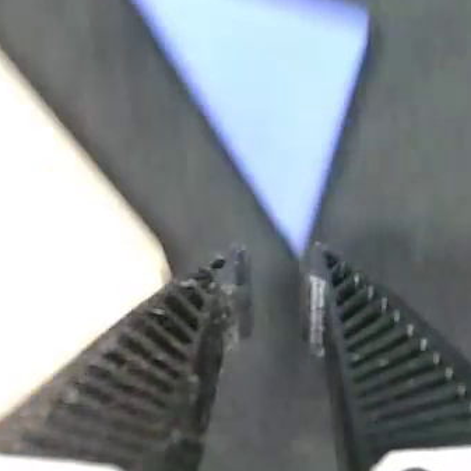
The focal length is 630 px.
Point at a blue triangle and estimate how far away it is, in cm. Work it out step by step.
Position in the image: (266, 51)
Edges: (195, 99), (345, 2)
Size in the image = sqrt((345 - 195)^2 + (99 - 2)^2) = 179 px
True size ≈ 3.8 cm
Depth = focal length * true size / size in the image = 630 * 3.8 / 179 = 13.4 cm
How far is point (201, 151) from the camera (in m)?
0.141
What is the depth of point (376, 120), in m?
0.144
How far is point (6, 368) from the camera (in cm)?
14.9
